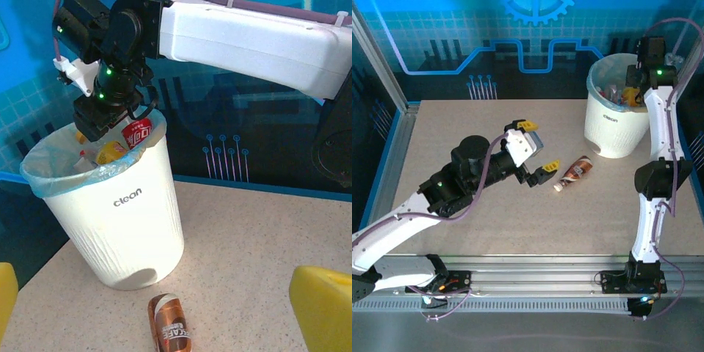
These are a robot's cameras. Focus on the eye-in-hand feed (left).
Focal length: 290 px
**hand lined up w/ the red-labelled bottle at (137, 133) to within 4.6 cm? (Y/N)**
N

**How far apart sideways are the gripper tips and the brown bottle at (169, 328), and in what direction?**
Maybe 2.8 cm right.

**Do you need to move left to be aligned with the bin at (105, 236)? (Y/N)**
Y

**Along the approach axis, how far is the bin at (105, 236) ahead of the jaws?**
That'd be 31.4 cm.

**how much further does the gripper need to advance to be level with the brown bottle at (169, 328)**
The brown bottle at (169, 328) is 21.3 cm ahead.

